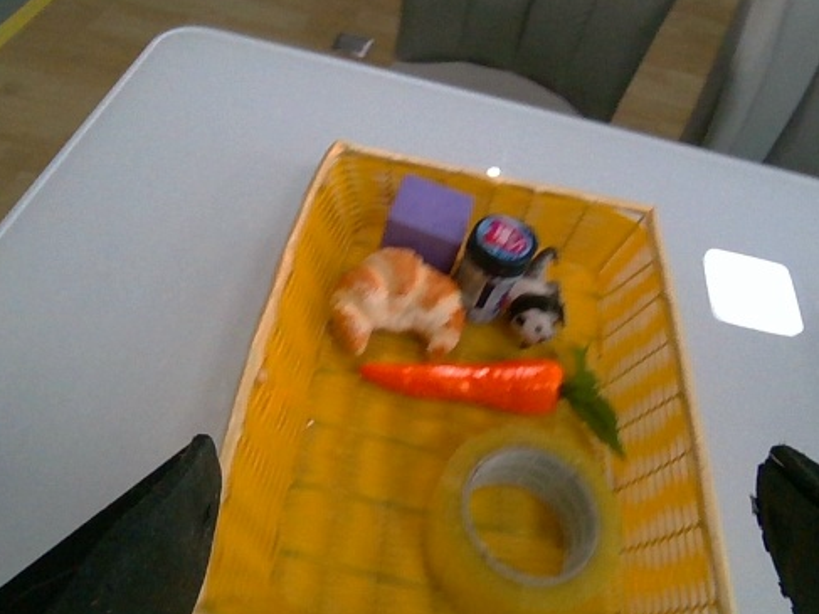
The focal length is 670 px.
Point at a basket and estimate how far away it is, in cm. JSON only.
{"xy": [333, 461], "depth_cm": 42.9}
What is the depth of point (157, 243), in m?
0.535
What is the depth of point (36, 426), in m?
0.425
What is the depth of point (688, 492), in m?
0.411
